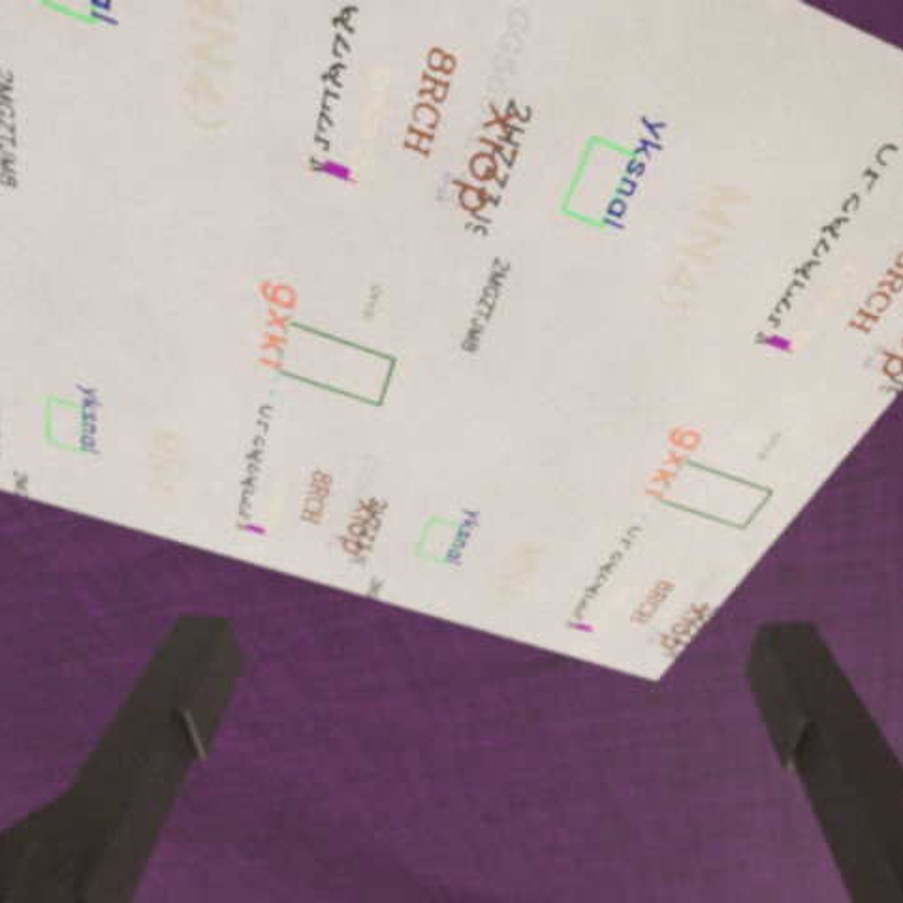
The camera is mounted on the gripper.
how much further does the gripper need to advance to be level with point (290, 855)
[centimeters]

10.1cm

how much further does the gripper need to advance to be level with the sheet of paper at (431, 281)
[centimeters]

8.4cm

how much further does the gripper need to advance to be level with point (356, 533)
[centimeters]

8.9cm

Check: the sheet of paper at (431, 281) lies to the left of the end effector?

yep

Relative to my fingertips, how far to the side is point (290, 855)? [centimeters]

left: 10.9cm

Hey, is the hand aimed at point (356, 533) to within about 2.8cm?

nope

